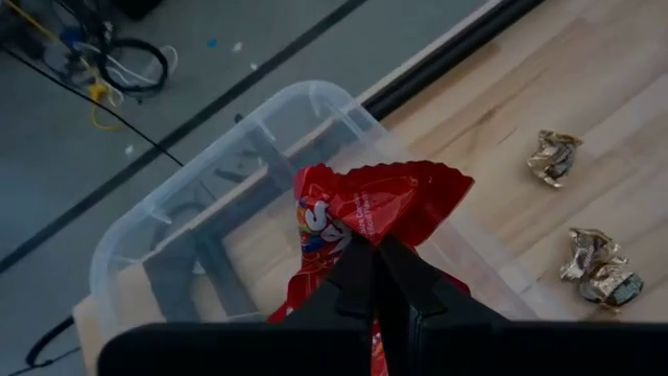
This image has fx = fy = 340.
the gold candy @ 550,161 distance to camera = 27.9 cm
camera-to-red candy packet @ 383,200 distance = 10.5 cm
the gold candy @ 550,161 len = 4.2 cm
